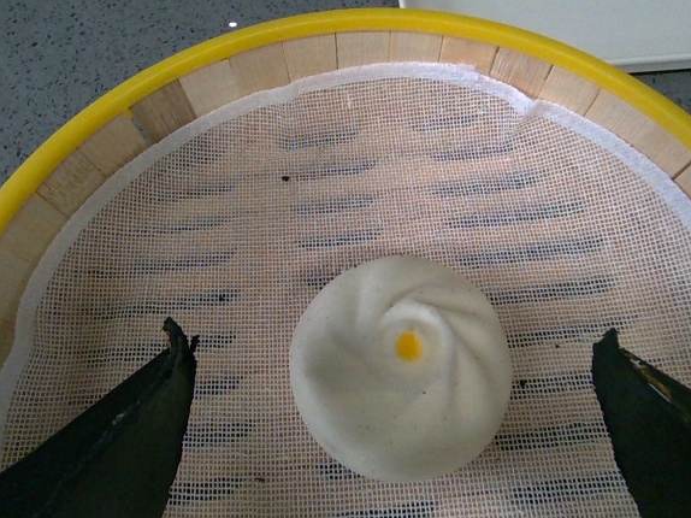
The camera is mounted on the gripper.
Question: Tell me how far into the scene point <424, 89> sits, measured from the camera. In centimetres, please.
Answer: 16.5

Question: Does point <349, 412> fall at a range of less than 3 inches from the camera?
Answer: no

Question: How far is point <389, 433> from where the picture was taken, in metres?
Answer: 0.107

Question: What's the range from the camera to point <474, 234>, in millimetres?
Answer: 158

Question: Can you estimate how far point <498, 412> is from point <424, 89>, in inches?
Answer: 4.3

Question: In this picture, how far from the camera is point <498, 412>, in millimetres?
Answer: 115

